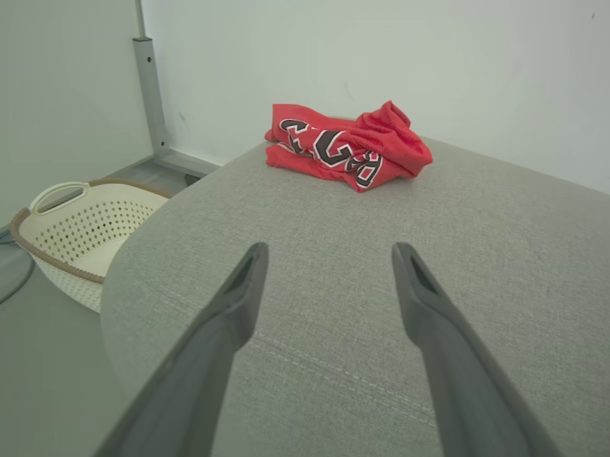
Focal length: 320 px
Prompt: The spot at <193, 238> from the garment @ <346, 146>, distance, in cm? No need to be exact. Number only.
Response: 18

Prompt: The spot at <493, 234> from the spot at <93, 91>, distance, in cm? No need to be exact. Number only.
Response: 81

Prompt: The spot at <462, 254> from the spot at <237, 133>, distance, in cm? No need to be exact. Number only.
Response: 69

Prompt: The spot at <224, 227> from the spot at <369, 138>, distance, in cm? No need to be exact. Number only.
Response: 17

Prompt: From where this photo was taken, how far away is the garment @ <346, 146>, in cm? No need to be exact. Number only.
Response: 33

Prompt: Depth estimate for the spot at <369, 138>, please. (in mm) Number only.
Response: 326

